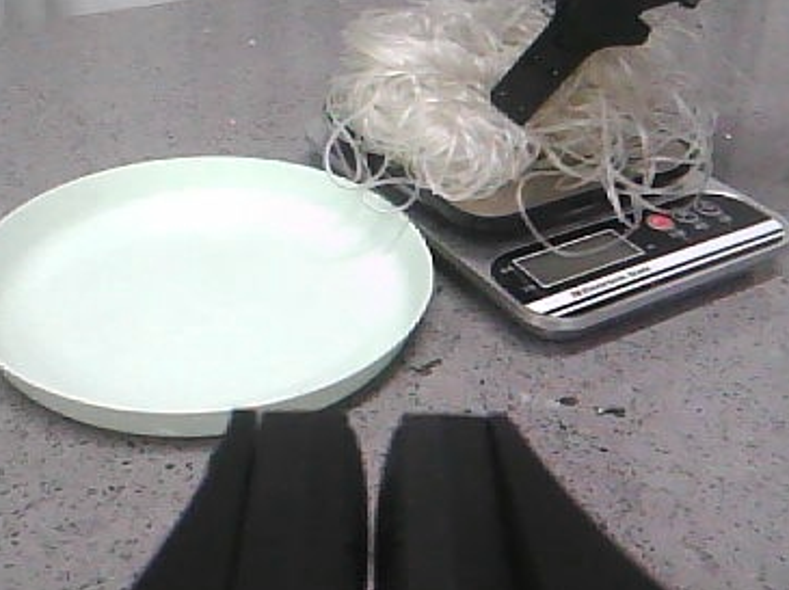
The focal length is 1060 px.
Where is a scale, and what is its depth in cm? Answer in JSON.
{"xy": [612, 269], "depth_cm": 42.8}
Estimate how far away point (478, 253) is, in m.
0.435
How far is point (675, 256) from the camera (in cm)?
44.0
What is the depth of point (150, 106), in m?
0.604
